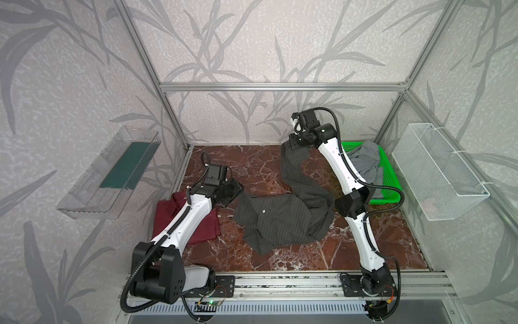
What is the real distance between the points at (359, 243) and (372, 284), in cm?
14.1
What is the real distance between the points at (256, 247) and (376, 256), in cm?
45.5
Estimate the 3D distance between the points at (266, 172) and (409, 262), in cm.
75.8
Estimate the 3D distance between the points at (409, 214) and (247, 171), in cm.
86.3
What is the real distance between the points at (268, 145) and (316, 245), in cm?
64.4
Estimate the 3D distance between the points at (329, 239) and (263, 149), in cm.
62.6
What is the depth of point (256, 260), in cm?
82.3
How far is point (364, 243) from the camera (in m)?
0.65
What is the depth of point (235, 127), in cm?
118.6
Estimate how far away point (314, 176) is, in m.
1.10
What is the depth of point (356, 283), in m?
0.76
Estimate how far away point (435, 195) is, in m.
0.80
